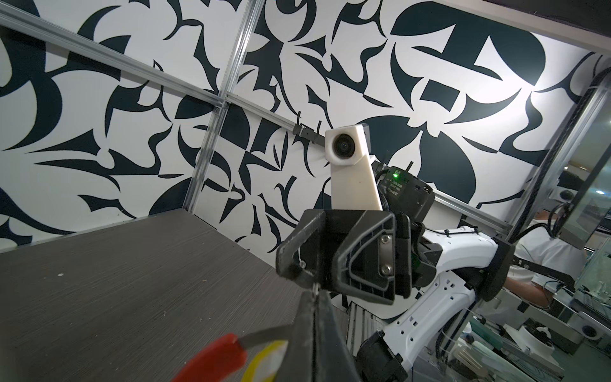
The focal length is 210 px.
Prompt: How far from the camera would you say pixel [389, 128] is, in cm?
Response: 69

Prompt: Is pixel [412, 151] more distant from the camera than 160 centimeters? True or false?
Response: False.

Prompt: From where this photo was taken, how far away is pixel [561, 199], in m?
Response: 0.56

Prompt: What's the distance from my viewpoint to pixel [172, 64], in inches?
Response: 24

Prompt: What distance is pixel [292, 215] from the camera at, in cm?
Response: 79

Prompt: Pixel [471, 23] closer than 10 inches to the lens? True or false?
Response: False.

